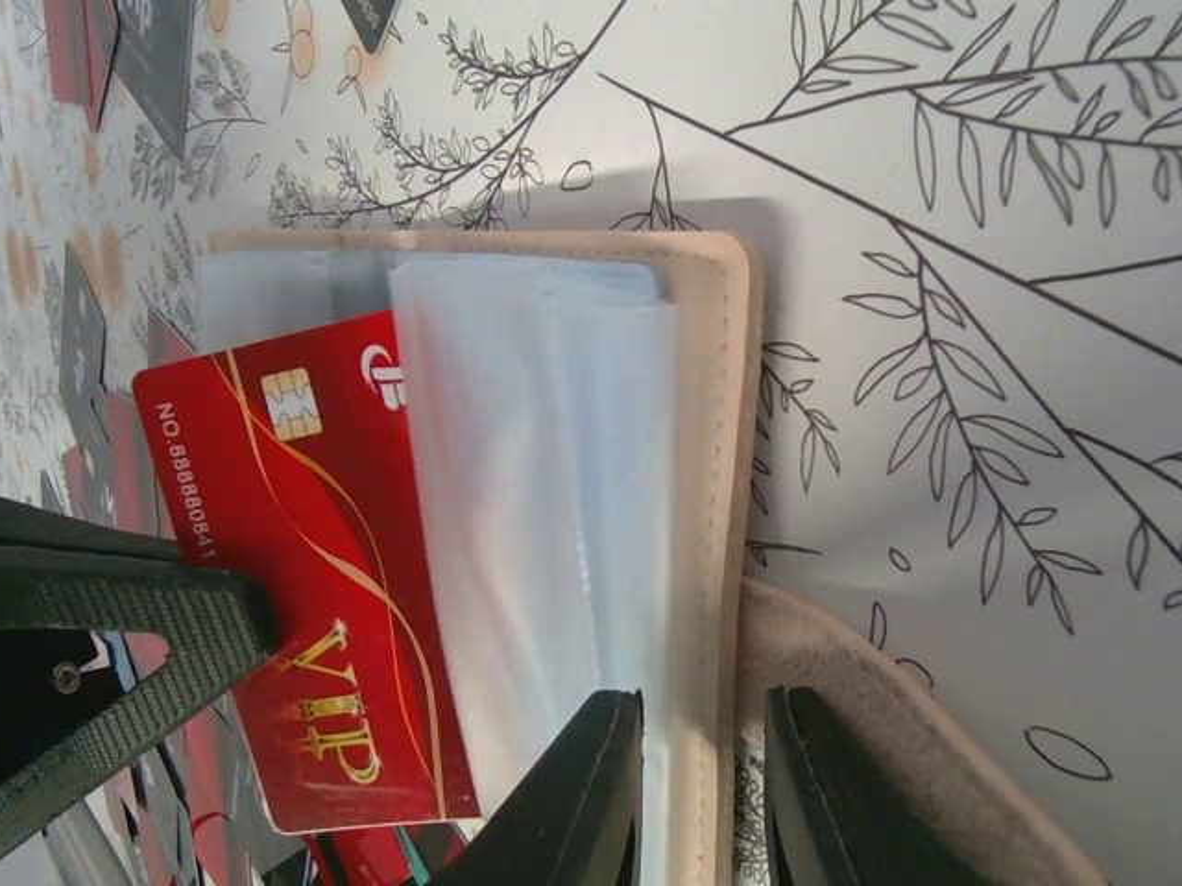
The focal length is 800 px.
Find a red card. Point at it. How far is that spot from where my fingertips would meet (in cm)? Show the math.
Where the fingertips would meet: pixel (714, 732), depth ~ 9.5 cm
Red card: pixel (272, 416), depth ~ 12.9 cm
Ahead = object depth - fingertip depth = 12.9 - 9.5 = 3.4 cm
Right of the fingertips ~ -7.2 cm
Down from the fingertips ~ -3.9 cm
Straight-line distance = sqrt(ahead**2 + right**2 + down**2) = sqrt(3.4**2 + (-7.2)**2 + (-3.9)**2) = 8.9 cm
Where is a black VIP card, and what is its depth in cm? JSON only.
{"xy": [157, 54], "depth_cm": 21.5}
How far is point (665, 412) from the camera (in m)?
0.10
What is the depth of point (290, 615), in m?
0.13
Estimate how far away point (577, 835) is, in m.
0.06
